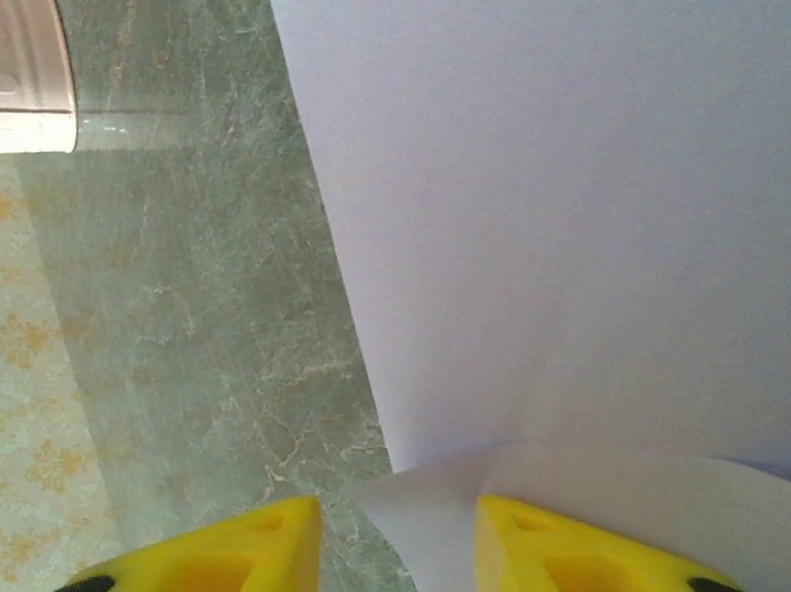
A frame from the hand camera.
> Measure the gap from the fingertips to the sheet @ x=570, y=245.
about 2.2 inches
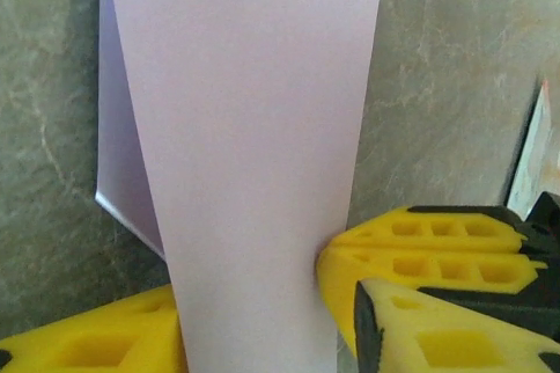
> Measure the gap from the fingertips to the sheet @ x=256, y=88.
about 2.1 inches
